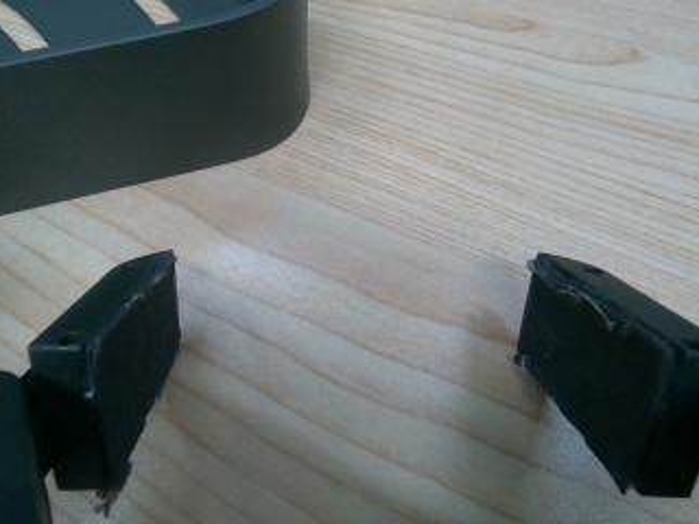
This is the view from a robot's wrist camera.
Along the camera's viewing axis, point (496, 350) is 106 mm out.
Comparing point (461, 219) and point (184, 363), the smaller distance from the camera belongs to point (184, 363).
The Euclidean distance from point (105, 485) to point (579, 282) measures 77 mm.
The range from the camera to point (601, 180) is 131 mm.
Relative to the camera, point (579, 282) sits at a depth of 80 mm.
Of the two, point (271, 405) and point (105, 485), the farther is point (271, 405).
